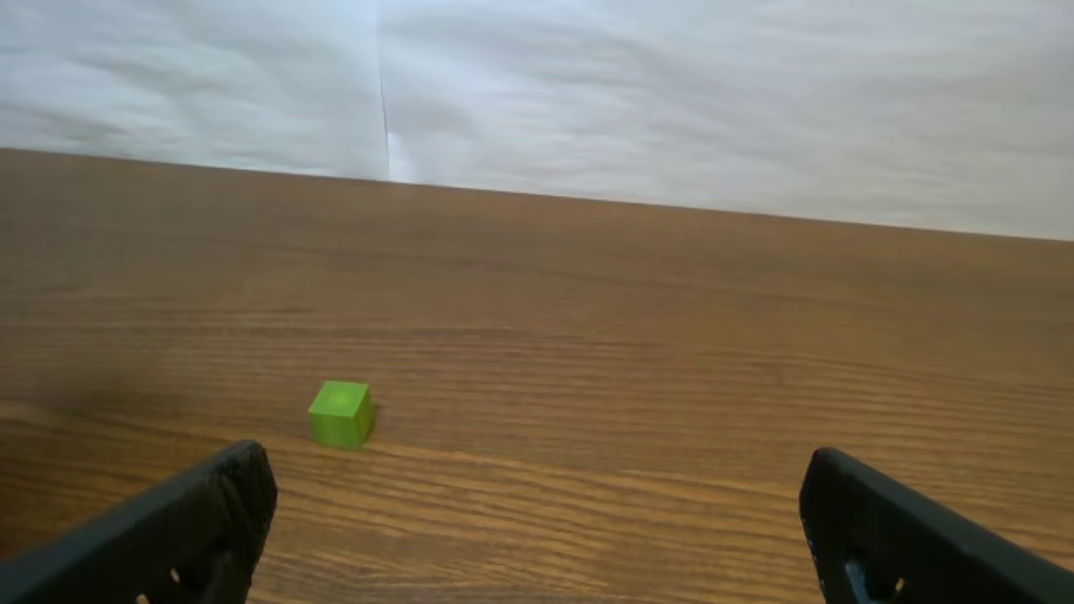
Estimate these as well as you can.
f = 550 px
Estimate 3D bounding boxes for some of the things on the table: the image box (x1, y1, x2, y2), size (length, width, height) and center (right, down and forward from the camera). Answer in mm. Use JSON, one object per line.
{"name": "green cube", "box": [309, 381, 374, 448], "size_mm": [30, 27, 23], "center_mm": [-112, 66, 319]}

